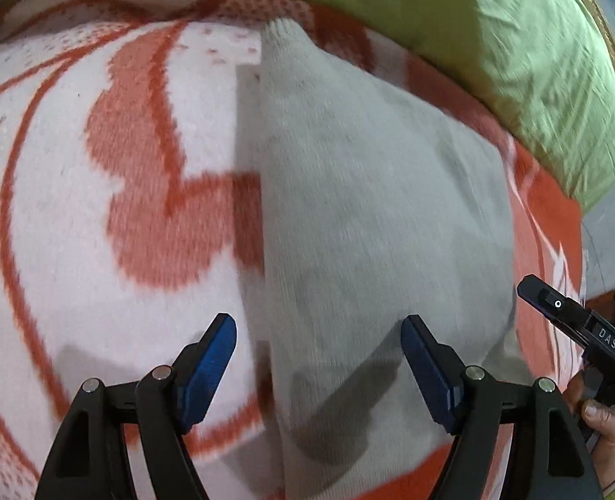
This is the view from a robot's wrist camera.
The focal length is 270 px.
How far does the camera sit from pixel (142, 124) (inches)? 5.3 inches
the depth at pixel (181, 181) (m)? 0.143 metres
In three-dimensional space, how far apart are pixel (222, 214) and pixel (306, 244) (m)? 0.058 metres
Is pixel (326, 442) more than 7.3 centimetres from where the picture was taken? yes
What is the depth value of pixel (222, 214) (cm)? 14.8 centimetres
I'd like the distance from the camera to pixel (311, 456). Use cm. 10.5 centimetres
